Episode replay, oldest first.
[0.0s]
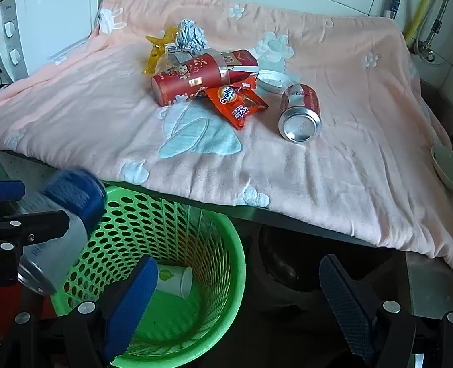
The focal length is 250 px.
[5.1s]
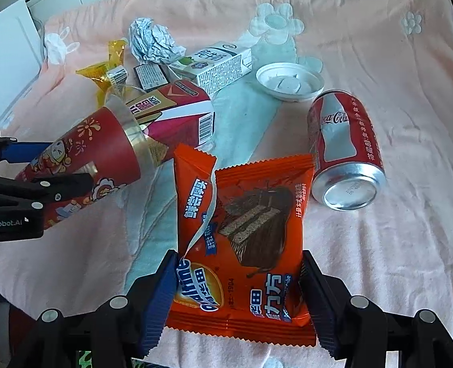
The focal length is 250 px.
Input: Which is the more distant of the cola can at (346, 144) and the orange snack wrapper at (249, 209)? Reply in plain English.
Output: Probably the cola can.
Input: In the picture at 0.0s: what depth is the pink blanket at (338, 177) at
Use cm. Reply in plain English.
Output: Roughly 33.1 centimetres from the viewpoint.
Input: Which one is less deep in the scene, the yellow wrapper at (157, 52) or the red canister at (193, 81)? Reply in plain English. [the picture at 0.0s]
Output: Closer: the red canister
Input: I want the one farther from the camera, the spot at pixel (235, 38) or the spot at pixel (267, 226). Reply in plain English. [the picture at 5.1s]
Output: The spot at pixel (235, 38), by depth.
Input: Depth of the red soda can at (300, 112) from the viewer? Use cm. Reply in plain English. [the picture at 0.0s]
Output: Maybe 32.9 centimetres.
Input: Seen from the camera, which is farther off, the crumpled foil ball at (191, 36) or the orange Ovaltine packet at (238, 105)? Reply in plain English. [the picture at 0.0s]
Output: The crumpled foil ball sits farther back.
